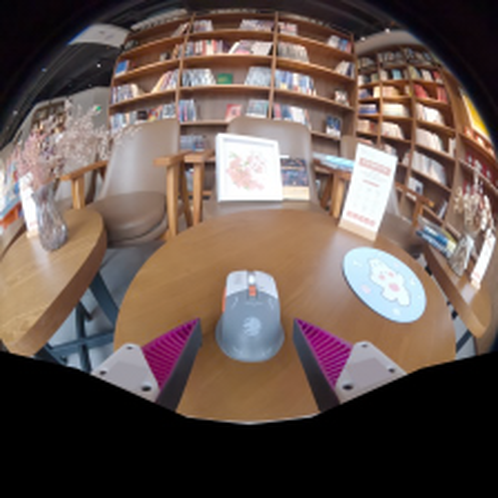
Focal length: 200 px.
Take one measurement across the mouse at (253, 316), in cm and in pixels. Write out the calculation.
True size ≈ 5.8 cm
Edges: (221, 316), (279, 316)
Size in pixels = 279 − 221 = 58 px
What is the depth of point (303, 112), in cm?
143.7
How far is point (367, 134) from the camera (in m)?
2.443
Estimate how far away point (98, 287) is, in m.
0.429
